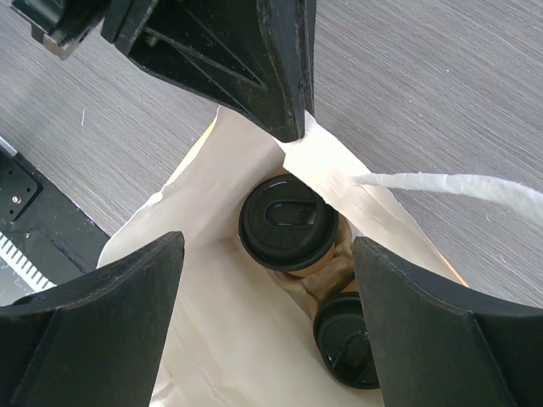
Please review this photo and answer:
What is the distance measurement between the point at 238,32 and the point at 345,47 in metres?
0.36

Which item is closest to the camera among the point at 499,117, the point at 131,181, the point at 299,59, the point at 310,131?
the point at 299,59

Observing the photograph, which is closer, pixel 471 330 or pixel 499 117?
pixel 471 330

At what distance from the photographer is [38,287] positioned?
45.9 centimetres

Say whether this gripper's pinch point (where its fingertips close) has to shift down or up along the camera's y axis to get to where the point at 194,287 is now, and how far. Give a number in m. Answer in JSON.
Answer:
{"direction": "down", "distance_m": 0.045}

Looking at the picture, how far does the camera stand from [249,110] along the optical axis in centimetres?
14.6

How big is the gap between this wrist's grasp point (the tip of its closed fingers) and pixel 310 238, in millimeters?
130

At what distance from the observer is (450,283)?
3.55 inches

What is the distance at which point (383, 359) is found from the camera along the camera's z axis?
0.11 metres

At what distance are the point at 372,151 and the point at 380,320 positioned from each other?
1.069 ft

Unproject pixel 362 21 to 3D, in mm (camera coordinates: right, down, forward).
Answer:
(115, -232, 421)

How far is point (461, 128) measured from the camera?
39.5cm

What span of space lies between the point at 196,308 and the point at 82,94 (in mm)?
397

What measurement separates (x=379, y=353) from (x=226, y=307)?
0.557 ft

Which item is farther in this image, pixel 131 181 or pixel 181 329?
pixel 131 181

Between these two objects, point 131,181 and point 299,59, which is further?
point 131,181

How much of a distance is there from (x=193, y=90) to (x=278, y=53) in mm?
47

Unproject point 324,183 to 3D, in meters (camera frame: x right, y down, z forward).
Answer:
(0.025, -0.010, 0.164)

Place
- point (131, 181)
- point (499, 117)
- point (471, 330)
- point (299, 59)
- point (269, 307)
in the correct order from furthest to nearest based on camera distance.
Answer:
point (131, 181), point (499, 117), point (269, 307), point (299, 59), point (471, 330)

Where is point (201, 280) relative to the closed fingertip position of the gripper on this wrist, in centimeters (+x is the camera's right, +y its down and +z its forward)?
(-5.2, 4.2, 10.8)

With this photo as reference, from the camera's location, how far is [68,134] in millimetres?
472

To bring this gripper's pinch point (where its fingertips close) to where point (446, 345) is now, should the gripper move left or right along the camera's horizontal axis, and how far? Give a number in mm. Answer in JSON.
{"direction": "right", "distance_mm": 40}

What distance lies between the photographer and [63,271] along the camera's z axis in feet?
1.49

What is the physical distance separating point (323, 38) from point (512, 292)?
38.0 centimetres

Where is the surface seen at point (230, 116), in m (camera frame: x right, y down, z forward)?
(-0.022, -0.046, 0.176)

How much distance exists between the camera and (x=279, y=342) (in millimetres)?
280

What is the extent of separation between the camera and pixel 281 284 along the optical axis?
34.5 cm
